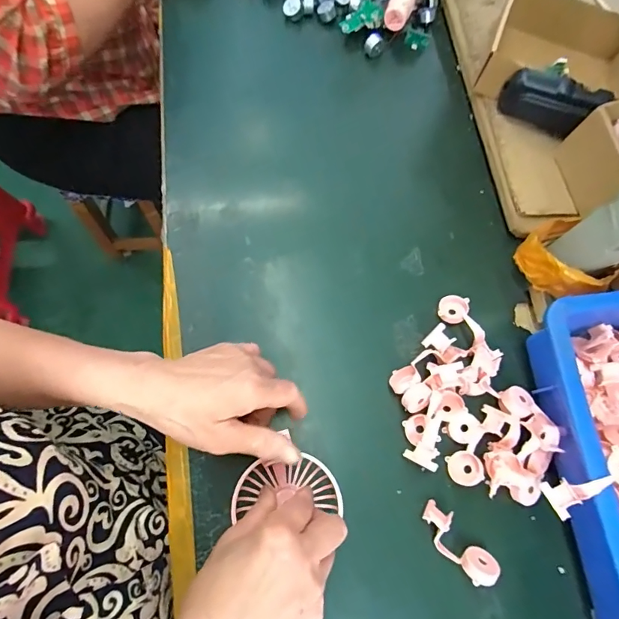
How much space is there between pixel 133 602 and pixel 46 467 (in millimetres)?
128

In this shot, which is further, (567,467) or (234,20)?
(234,20)

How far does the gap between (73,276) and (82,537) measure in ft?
3.490

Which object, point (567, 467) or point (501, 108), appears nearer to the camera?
point (567, 467)

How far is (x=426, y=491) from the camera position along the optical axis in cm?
37.8

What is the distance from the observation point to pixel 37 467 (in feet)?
0.807

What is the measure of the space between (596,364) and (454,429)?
0.138 meters

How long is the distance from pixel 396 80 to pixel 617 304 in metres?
0.371

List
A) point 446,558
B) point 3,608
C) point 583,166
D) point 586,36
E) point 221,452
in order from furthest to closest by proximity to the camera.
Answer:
point 586,36
point 583,166
point 446,558
point 221,452
point 3,608

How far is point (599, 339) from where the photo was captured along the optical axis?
0.389 m

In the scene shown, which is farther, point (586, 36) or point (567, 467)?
point (586, 36)

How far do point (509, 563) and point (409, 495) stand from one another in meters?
0.099

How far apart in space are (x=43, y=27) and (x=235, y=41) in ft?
0.732

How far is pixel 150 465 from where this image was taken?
0.439 m

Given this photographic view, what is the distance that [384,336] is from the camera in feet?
1.401

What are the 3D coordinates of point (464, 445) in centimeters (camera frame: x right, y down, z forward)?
(14.1, 12.4, 38.3)

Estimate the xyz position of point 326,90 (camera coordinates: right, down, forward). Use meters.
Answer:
(0.021, -0.282, 0.549)

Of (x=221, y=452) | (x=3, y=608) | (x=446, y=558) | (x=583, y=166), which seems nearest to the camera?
(x=3, y=608)

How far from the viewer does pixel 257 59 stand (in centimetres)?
55.2

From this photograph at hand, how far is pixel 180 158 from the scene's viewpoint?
1.600ft

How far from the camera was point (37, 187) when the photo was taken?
3.763ft

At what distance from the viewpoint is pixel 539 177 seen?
0.476 metres

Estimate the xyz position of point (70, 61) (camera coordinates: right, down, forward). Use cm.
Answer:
(-30.0, -31.0, 52.9)
